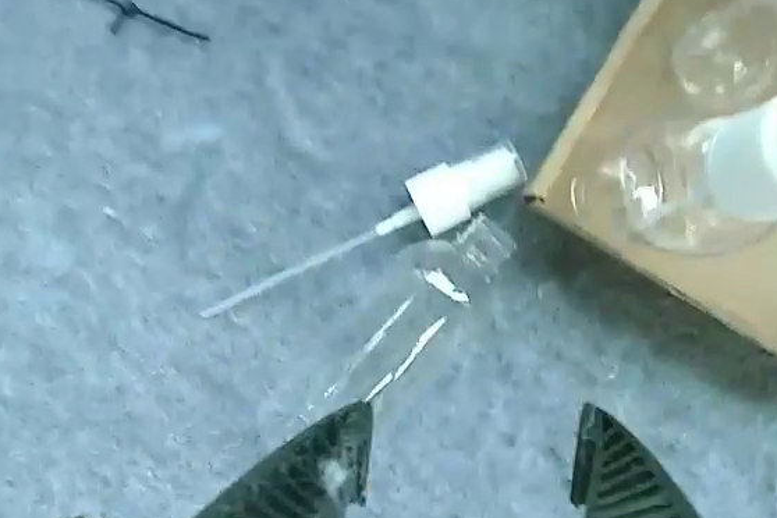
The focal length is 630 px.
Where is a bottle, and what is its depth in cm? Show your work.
Location: (411, 330)
Edges: (372, 300), (451, 361)
Apparent size = sqrt((451 - 372)^2 + (361 - 300)^2) = 100 px
Real size: about 3.9 cm
Depth = focal length * real size / apparent size = 630 * 3.9 / 100 = 24.6 cm
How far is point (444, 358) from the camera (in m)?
0.244
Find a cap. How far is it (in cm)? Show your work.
Location: (449, 192)
Edges: (416, 209), (520, 160)
Apparent size = sqrt((520 - 416)^2 + (209 - 160)^2) = 115 px
Real size: about 4.1 cm
Depth = focal length * real size / apparent size = 630 * 4.1 / 115 = 22.5 cm
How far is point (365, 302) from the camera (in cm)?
24.4
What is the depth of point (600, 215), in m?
0.230
